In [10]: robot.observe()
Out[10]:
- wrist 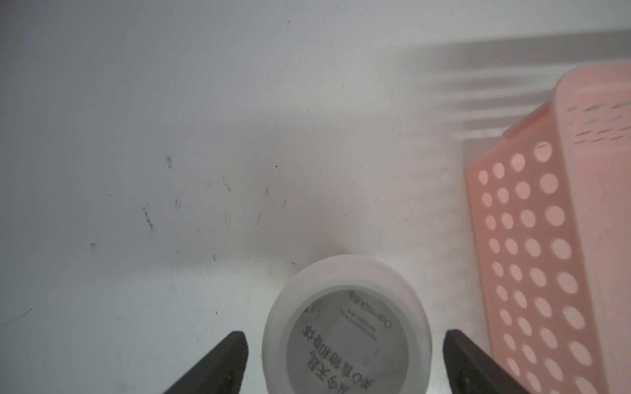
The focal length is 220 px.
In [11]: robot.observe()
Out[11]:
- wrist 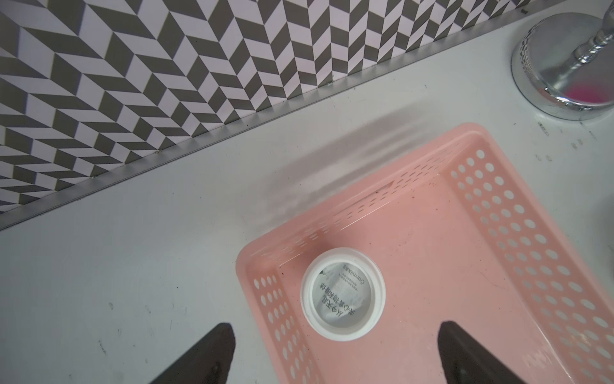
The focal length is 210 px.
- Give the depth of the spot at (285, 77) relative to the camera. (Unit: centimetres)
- 28.5 cm
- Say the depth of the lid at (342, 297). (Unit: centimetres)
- 18.2 cm
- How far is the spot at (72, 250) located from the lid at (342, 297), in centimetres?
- 36.0 cm
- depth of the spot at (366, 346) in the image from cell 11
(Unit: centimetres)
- 23.7 cm
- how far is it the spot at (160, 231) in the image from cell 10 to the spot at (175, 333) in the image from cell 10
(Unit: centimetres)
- 7.0 cm
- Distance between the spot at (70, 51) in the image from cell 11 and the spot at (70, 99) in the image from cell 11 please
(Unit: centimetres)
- 5.5 cm
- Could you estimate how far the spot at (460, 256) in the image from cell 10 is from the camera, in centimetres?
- 17.1 cm
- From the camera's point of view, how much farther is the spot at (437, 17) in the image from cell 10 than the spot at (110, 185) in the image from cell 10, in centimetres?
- 2.9 cm
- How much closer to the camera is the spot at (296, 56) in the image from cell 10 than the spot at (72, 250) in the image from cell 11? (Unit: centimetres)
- 9.5 cm
